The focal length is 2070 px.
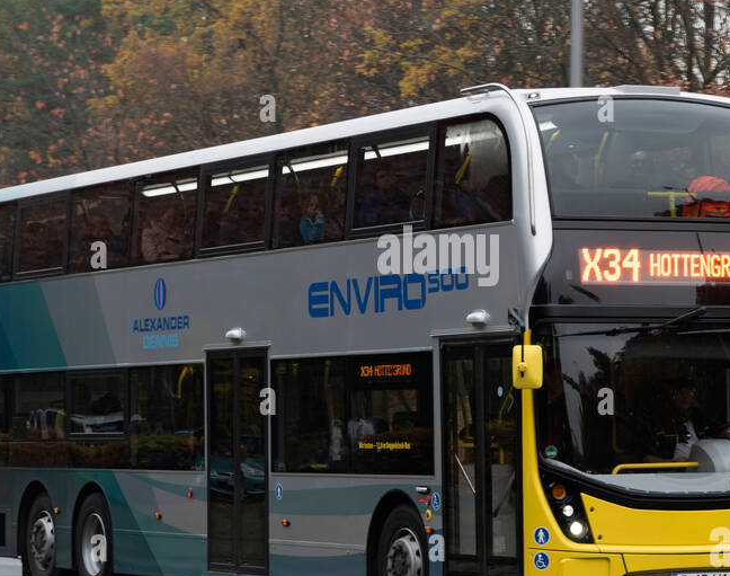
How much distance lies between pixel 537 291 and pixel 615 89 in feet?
6.23

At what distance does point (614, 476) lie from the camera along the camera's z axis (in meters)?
15.6

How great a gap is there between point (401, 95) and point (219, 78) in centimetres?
1533

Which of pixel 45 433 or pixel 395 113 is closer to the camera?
pixel 395 113

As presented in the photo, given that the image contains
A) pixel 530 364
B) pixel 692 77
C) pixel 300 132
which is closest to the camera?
pixel 530 364

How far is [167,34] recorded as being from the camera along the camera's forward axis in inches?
2956

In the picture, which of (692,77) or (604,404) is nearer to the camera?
(604,404)

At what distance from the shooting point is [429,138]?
1724cm

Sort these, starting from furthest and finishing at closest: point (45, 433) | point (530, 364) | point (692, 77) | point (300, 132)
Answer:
point (692, 77)
point (45, 433)
point (300, 132)
point (530, 364)

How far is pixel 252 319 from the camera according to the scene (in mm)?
19547

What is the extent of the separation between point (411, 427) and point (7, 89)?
63080 millimetres

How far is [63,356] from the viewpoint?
2309 centimetres

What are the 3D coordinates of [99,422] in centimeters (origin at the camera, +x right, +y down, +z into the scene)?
(-286, 145, 2246)

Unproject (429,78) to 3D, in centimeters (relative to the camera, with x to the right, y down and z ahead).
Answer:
(132, -427, 4231)

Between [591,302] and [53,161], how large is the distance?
5213 centimetres

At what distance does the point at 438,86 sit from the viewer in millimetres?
42548

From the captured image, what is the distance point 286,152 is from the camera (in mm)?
19239

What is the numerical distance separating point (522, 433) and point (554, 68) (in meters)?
23.8

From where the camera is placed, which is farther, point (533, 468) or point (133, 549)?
point (133, 549)

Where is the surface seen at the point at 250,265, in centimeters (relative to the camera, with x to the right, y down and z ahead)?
(-108, -21, 1963)

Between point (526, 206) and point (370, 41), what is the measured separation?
30.5 metres

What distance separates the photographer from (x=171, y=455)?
68.9 feet

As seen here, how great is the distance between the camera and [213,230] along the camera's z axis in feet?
66.5
